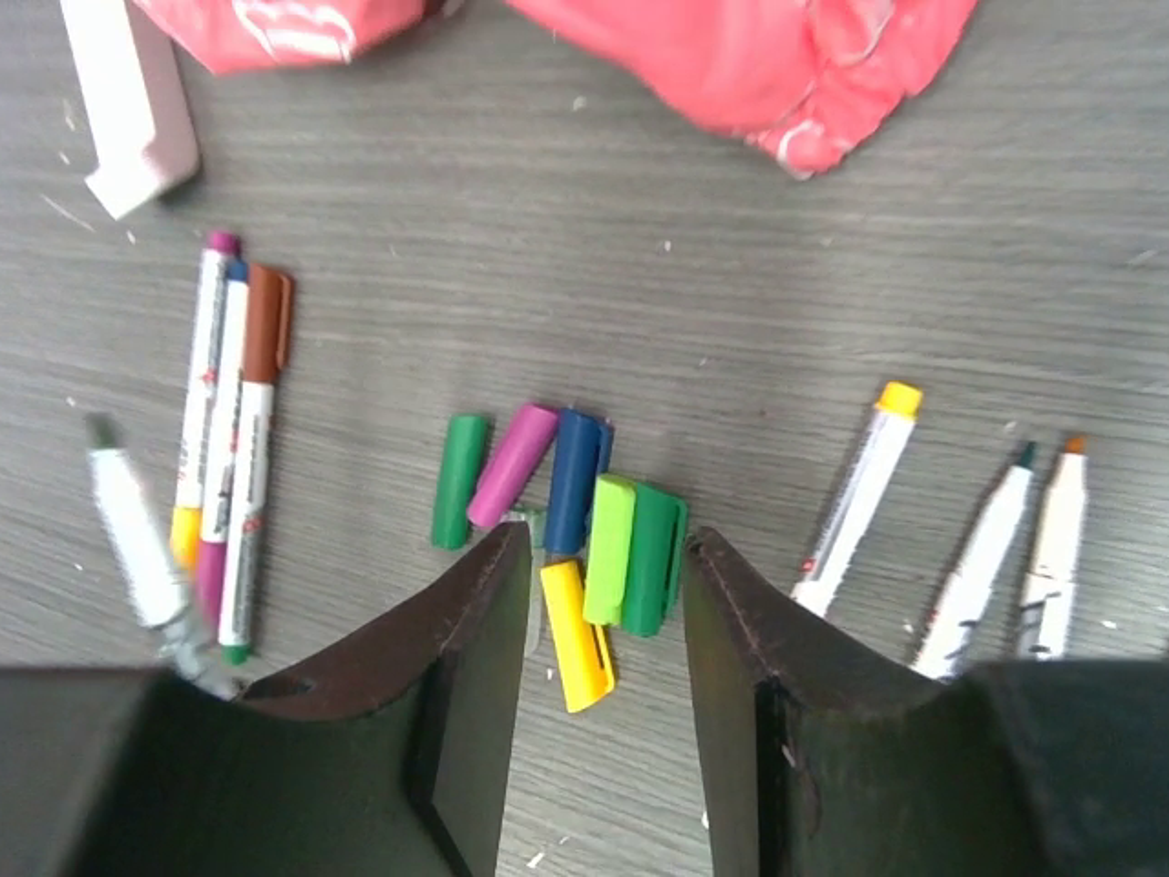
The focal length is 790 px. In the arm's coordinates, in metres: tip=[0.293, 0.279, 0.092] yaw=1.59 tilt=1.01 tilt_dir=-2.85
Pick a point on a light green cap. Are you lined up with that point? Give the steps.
Light green cap: pixel (610, 550)
Where the gripper would land, going straight down: (711, 533)
Gap right in the image ≈ -0.025 m
Gap up in the image ≈ -0.005 m
Image right, in the arm's axes = (cos(yaw), sin(yaw)) = (cos(1.59), sin(1.59)) = (-0.019, 1.000)
Image up, in the arm's axes = (-sin(yaw), cos(yaw)) = (-1.000, -0.019)
Move = gap right × image right + gap up × image up = -0.025 × (-0.019, 1.000) + (-0.005) × (-1.000, -0.019) = (0.005, -0.025) m
Target = tip + move = (0.293, 0.279) + (0.005, -0.025) = (0.298, 0.254) m
Length of the move = √(0.005² + (-0.025)²) = 0.025 m
Lined up (within 0.02 m)? 0.025 ≥ 0.02, so no
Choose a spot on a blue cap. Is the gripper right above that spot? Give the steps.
Blue cap: pixel (578, 479)
Where the gripper would land, going straight down: (711, 533)
Gap right in the image ≈ -0.036 m
Gap up in the image ≈ 0.015 m
Image right, in the arm's axes = (cos(yaw), sin(yaw)) = (cos(1.59), sin(1.59)) = (-0.019, 1.000)
Image up, in the arm's axes = (-sin(yaw), cos(yaw)) = (-1.000, -0.019)
Move = gap right × image right + gap up × image up = -0.036 × (-0.019, 1.000) + 0.015 × (-1.000, -0.019) = (-0.014, -0.036) m
Target = tip + move = (0.293, 0.279) + (-0.014, -0.036) = (0.279, 0.243) m
Length of the move = √((-0.014)² + (-0.036)²) = 0.039 m
Lined up (within 0.02 m)? 0.039 ≥ 0.02, so no
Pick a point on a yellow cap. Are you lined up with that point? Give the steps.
Yellow cap: pixel (578, 636)
Where the gripper would land, going straight down: (711, 533)
Gap right in the image ≈ -0.037 m
Gap up in the image ≈ -0.029 m
Image right, in the arm's axes = (cos(yaw), sin(yaw)) = (cos(1.59), sin(1.59)) = (-0.019, 1.000)
Image up, in the arm's axes = (-sin(yaw), cos(yaw)) = (-1.000, -0.019)
Move = gap right × image right + gap up × image up = -0.037 × (-0.019, 1.000) + (-0.029) × (-1.000, -0.019) = (0.030, -0.036) m
Target = tip + move = (0.293, 0.279) + (0.030, -0.036) = (0.323, 0.243) m
Length of the move = √(0.030² + (-0.036)²) = 0.047 m
Lined up (within 0.02 m)? 0.047 ≥ 0.02, so no
